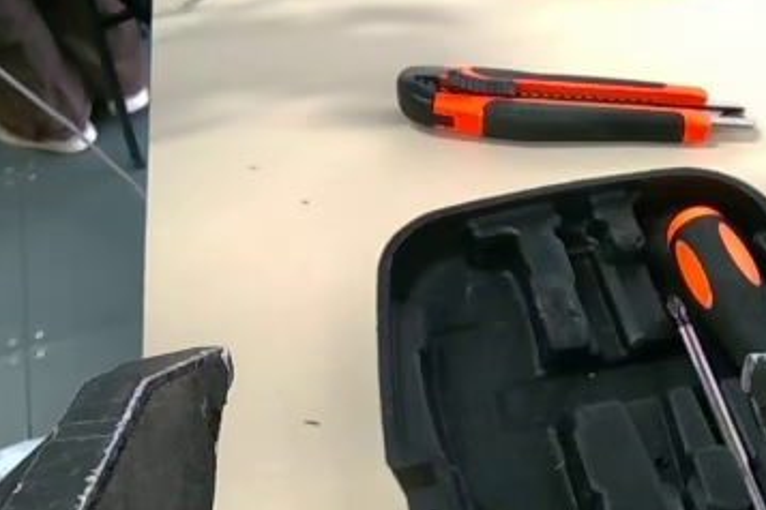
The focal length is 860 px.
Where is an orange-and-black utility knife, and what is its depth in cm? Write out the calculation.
Pixel: (466, 99)
Endpoints: (398, 95), (751, 125)
Size in the image = sqrt((751 - 398)^2 + (125 - 95)^2) = 354 px
Physical size: about 15.0 cm
Distance = focal length * physical size / size in the image = 860 * 15.0 / 354 = 36.4 cm
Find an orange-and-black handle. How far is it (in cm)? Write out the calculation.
Pixel: (724, 286)
Endpoints: (688, 301), (760, 270)
Size in the image = sqrt((760 - 688)^2 + (301 - 270)^2) = 78 px
Physical size: about 2.5 cm
Distance = focal length * physical size / size in the image = 860 * 2.5 / 78 = 27.6 cm
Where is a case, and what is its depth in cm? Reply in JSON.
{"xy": [565, 472], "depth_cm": 25.5}
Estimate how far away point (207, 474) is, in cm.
9.4
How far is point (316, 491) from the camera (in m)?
0.265
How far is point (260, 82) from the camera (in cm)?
41.5
